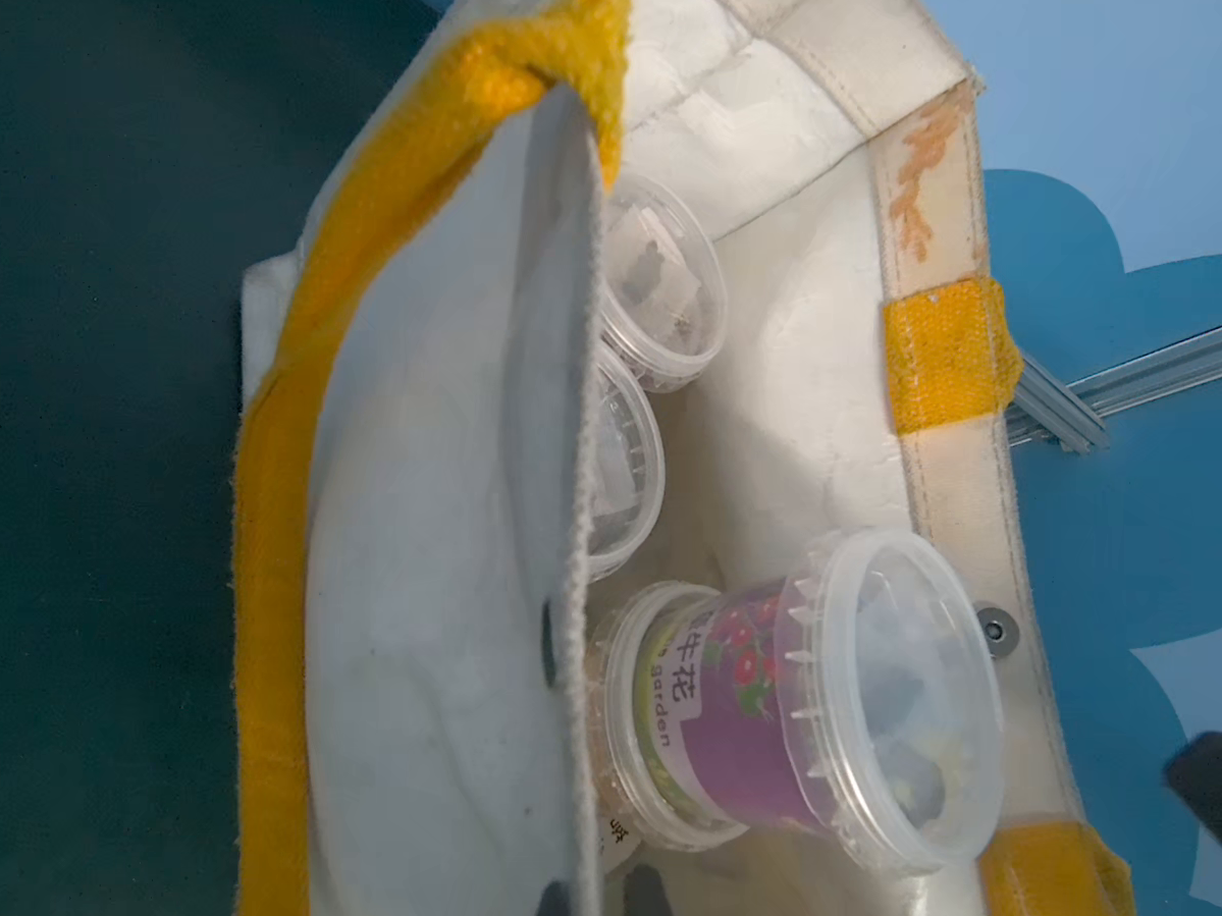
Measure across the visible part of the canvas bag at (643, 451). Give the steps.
True size ~ 20.0 cm
Opposite edges: (240, 453), (1007, 450)
Size in pixels = sqrt((1007 - 240)**2 + (453 - 450)**2) = 767 px
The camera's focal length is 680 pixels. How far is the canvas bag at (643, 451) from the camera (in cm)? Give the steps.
Depth = focal length * true size / size in pixels = 680 * 20.0 / 767 = 17.7 cm
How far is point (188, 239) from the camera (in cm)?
27.9
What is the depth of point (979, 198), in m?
0.184
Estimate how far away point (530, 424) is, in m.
0.085
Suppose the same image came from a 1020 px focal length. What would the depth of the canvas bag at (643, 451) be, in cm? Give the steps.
Depth = focal length * true size / size in pixels = 1020 * 20.0 / 767 = 26.6 cm
